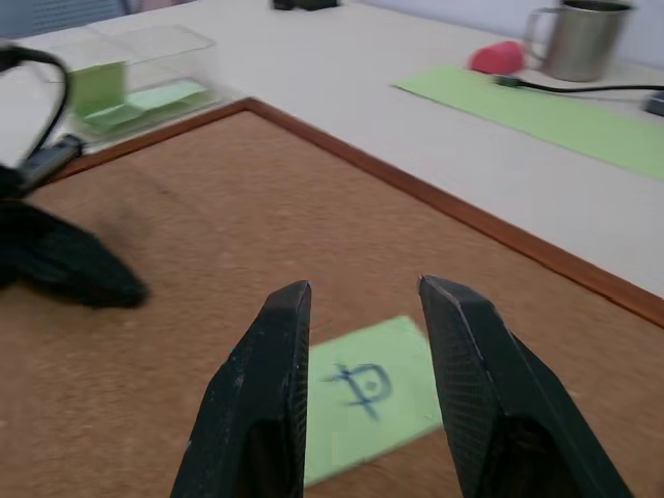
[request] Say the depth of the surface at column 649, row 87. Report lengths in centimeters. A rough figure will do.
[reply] 42
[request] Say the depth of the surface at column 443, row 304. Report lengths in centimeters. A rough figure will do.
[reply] 8
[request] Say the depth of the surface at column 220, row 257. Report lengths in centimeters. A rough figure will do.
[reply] 22
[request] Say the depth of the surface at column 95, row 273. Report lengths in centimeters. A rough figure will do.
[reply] 19
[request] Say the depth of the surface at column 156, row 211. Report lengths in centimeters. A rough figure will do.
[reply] 26
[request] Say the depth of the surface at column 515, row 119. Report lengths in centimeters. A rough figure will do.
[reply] 37
